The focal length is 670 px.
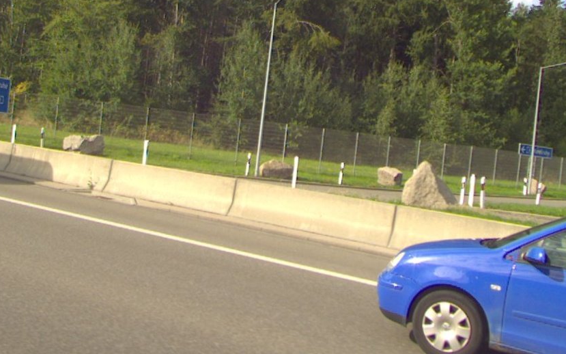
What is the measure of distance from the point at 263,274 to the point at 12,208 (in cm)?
515

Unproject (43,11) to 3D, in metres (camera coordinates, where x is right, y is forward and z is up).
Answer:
(-23.37, 63.59, 15.48)

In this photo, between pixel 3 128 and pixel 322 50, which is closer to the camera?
pixel 3 128

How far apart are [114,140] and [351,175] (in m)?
14.8

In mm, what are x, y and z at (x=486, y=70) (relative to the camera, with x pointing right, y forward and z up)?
(16685, 56554, 8493)

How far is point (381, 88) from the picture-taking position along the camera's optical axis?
56.6m

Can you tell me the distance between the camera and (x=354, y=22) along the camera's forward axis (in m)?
70.3

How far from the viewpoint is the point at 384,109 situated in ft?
175

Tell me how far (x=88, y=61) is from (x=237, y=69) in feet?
35.5

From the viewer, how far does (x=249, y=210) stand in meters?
14.1

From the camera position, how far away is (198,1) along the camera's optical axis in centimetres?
5893

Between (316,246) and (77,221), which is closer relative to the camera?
(77,221)

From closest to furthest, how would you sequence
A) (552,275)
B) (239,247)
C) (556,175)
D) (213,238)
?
(552,275)
(239,247)
(213,238)
(556,175)

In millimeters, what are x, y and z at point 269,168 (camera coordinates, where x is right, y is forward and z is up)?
(-713, 32742, 421)

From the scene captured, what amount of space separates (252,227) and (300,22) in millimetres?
43582

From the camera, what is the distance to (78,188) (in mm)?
15783

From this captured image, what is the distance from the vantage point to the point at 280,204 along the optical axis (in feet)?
45.4

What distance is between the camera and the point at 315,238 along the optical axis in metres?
12.6

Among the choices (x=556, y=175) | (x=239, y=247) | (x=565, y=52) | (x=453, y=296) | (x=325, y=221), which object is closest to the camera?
(x=453, y=296)

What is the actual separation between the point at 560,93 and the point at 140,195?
223 ft

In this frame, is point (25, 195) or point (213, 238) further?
point (25, 195)

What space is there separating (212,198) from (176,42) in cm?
4372

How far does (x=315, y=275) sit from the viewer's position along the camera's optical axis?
8.98m
